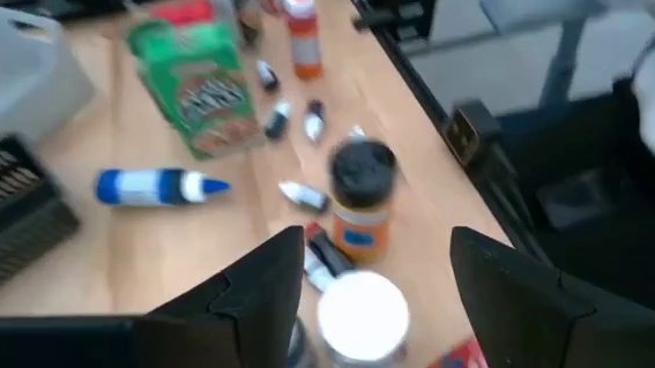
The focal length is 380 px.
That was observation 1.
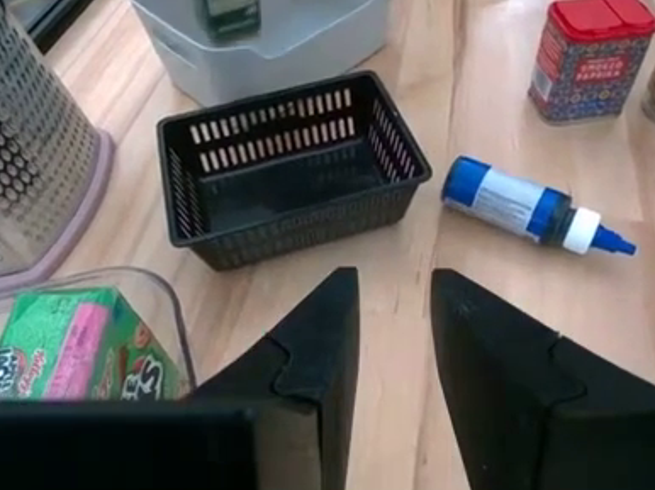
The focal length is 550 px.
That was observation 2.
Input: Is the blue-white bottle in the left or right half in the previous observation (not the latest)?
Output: Left.
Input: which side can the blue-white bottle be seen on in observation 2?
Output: Right.
